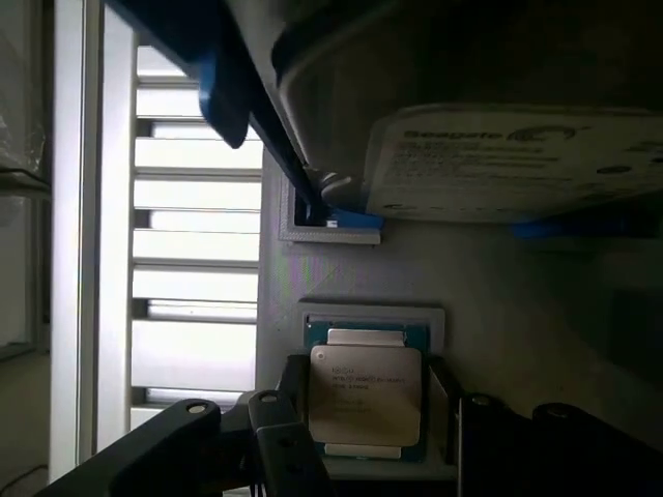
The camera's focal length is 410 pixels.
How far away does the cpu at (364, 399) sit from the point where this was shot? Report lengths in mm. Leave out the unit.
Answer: 139
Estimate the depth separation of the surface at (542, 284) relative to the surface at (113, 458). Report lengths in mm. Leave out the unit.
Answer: 86
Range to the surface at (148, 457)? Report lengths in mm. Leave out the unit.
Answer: 79
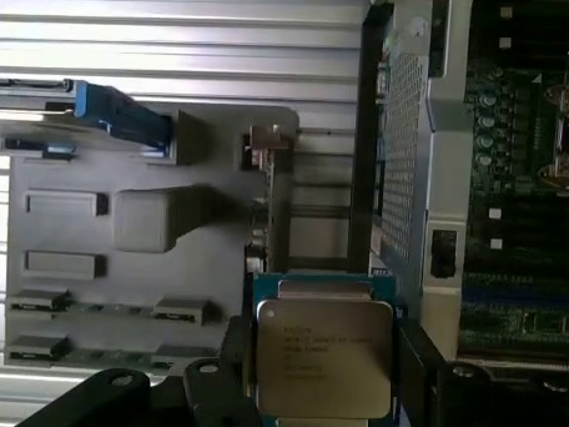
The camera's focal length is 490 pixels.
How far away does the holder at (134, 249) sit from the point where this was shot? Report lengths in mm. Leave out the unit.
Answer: 233
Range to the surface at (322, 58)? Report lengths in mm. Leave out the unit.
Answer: 364
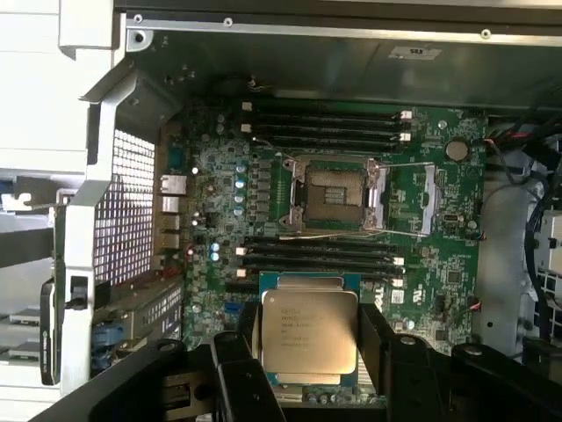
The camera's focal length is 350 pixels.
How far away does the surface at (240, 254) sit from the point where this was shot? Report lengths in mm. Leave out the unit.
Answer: 323
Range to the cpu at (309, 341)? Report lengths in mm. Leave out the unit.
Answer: 135
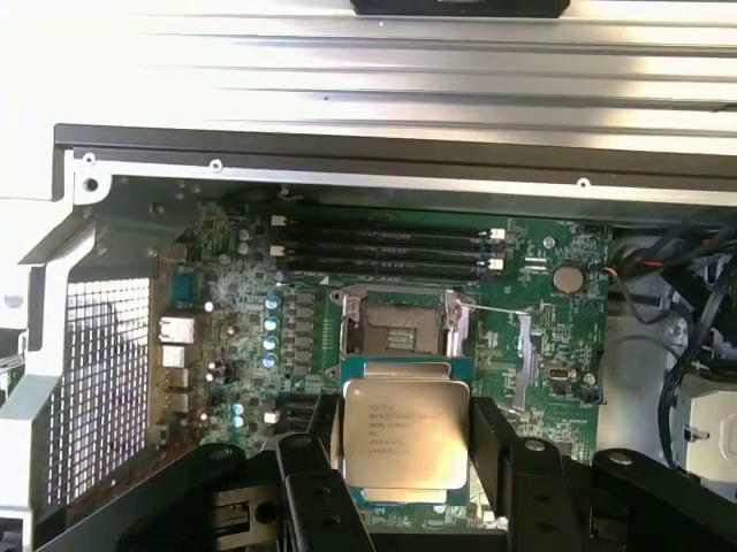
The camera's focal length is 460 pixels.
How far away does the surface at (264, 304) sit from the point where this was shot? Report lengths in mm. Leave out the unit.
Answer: 324
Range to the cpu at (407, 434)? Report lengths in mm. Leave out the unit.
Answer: 139
